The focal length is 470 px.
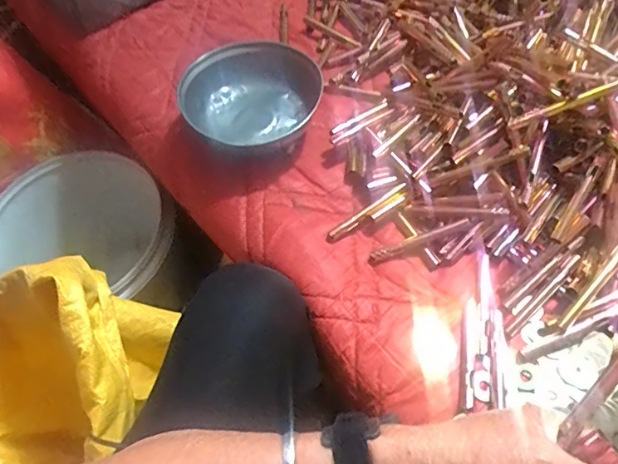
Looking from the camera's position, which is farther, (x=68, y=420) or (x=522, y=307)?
(x=68, y=420)

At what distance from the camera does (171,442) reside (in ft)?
0.99

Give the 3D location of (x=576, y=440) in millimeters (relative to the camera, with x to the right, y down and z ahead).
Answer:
(150, 116, 264)

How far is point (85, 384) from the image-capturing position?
0.40 metres

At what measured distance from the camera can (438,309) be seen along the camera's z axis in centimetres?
39.7

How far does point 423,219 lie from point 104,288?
313 mm

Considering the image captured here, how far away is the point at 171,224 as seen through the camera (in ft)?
2.17

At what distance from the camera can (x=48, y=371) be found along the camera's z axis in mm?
557

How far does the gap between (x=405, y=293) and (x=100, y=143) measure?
75.4 cm

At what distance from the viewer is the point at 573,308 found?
0.37 metres

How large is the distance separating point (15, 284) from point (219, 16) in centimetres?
40.9

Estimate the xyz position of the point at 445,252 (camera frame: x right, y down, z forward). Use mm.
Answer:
(121, 18, 417)

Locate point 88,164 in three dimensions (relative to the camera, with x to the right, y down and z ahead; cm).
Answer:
(-36.5, -11.2, 78.0)

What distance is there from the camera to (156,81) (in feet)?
1.85

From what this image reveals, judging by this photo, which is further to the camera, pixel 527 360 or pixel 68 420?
pixel 68 420

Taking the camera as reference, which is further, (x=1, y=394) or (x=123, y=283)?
(x=123, y=283)

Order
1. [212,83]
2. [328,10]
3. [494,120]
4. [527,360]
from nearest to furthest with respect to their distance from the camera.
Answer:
[527,360] < [494,120] < [212,83] < [328,10]

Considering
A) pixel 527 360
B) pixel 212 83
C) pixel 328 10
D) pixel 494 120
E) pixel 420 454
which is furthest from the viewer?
pixel 328 10

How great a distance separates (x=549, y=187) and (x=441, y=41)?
19.2cm

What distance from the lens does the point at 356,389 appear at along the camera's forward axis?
14.85 inches

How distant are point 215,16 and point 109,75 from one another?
15.7 centimetres

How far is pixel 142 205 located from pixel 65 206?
0.15 m

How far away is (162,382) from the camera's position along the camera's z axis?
37.1 centimetres
